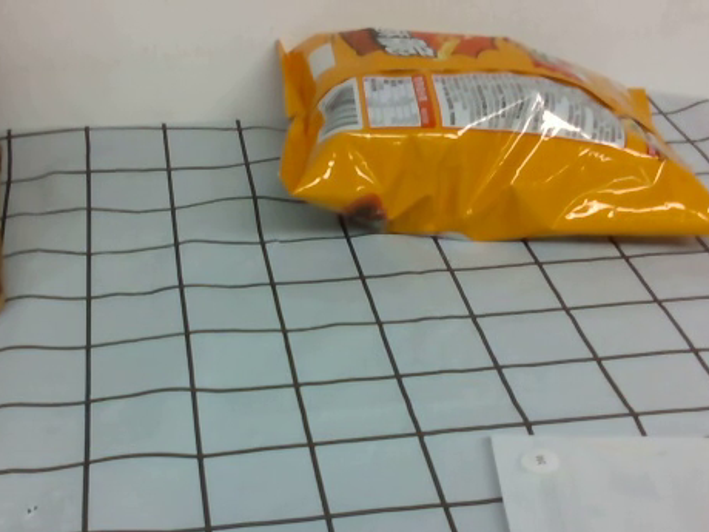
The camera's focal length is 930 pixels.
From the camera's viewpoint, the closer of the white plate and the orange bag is the white plate.
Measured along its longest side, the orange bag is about 8.6 inches.
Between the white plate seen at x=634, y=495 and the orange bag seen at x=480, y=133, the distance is 8.4 inches.
